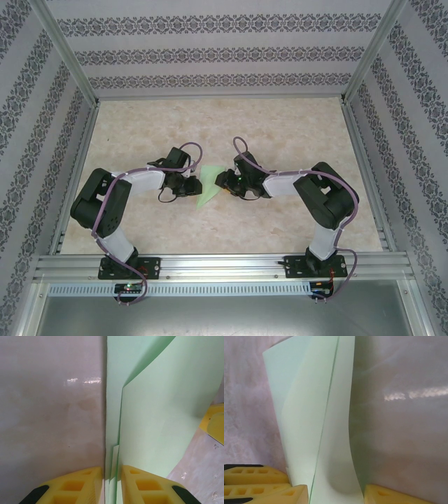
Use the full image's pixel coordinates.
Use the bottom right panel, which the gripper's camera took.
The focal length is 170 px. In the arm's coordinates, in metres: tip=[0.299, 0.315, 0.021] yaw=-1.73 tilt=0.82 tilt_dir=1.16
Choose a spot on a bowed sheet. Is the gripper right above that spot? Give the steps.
Bowed sheet: pixel (318, 430)
Spot straight below the gripper: (351, 484)
Gap right in the image ~ -0.028 m
Gap up in the image ~ 0.028 m
Image right, in the arm's axes = (cos(yaw), sin(yaw)) = (cos(-1.73), sin(-1.73)) = (-0.159, -0.987)
Image up, in the arm's axes = (-sin(yaw), cos(yaw)) = (0.987, -0.159)
Move = gap right * image right + gap up * image up = -0.028 * (-0.159, -0.987) + 0.028 * (0.987, -0.159) = (0.032, 0.023) m
Target = tip + move = (0.299, 0.315) + (0.032, 0.023) = (0.331, 0.338) m
Length of the move = sqrt(0.032**2 + 0.023**2) = 0.039 m
Lined up (within 0.02 m)? 0.039 >= 0.02, so no
